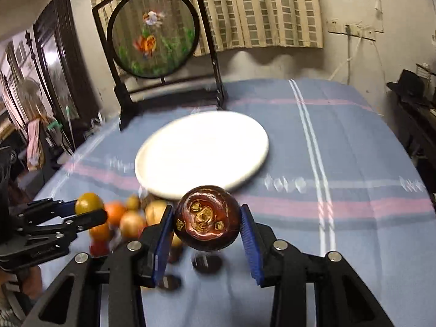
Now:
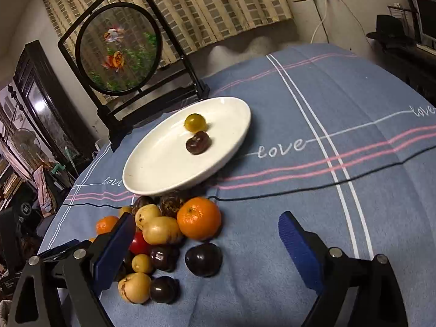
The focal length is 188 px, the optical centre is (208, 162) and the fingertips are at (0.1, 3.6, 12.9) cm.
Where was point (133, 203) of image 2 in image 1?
[141, 195]
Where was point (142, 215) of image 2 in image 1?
[154, 210]
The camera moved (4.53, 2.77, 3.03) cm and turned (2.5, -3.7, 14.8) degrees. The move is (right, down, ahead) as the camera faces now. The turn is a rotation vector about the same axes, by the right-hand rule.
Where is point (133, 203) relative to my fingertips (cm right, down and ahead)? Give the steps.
In image 1: (141, 195)
Lens distortion: small
Without the rotation = (141, 195) rotated by (-2.5, 3.7, -14.8) degrees = (165, 217)
Shift in x = 165 - 133 = 32 px
Pixels from centre = 165 - 208 = -43 px
Depth = (focal length × move right - pixels from centre × move ahead) / shift = (188 × 4.53 - (-43) × 3.03) / 32 = (851.64 - (-130.29)) / 32 = 981.93 / 32 = 30.7 cm
Right of the camera ≈ -13.3 cm
Down from the camera ≈ 7.3 cm
Offset = (right, down, depth) - fingertips = (-13.3, 7.3, 30.7) - (0.1, 3.6, 12.9) = (-13.4, 3.7, 17.8) cm
Between the fingers? no
